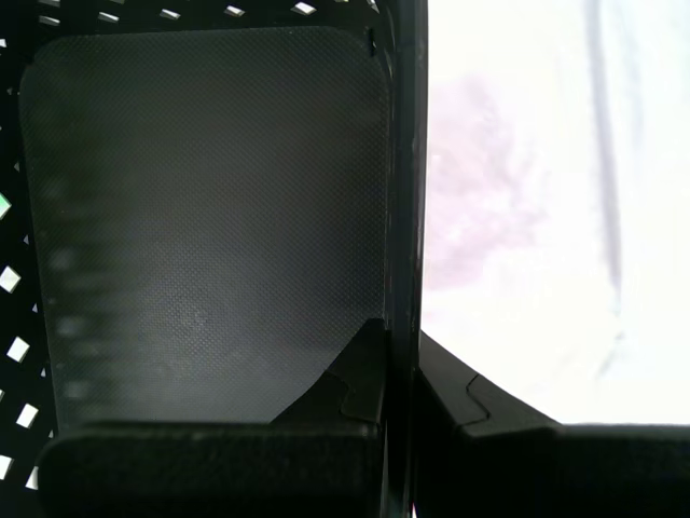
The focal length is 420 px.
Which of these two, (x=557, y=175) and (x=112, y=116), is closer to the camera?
(x=112, y=116)

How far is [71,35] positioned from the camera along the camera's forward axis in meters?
0.170

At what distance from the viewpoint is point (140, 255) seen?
0.588 feet

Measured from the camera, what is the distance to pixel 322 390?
67 millimetres

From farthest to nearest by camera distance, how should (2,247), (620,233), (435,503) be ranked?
(620,233)
(2,247)
(435,503)

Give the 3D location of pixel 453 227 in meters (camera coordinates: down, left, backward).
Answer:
(-0.023, -0.070, -0.289)

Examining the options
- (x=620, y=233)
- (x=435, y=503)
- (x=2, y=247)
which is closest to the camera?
(x=435, y=503)

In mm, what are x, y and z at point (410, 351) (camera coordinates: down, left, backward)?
(17, -11, -80)

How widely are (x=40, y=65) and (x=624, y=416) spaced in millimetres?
365

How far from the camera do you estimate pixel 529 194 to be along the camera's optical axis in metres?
0.280

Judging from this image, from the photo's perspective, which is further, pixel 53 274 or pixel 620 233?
pixel 620 233

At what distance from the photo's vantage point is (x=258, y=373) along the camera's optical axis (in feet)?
0.593

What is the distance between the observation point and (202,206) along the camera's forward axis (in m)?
0.173

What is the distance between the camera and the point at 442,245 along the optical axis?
0.953 feet

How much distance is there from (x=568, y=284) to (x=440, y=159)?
120 millimetres

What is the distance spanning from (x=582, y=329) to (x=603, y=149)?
119mm

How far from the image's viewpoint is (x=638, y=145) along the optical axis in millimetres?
267

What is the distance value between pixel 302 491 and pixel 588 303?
28.2cm

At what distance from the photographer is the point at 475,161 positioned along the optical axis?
28.8 centimetres

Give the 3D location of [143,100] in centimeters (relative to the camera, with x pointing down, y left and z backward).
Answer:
(-6.6, 8.6, -17.0)

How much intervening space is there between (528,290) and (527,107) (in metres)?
0.124

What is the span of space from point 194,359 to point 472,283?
0.607ft

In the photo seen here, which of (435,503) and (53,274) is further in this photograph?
(53,274)
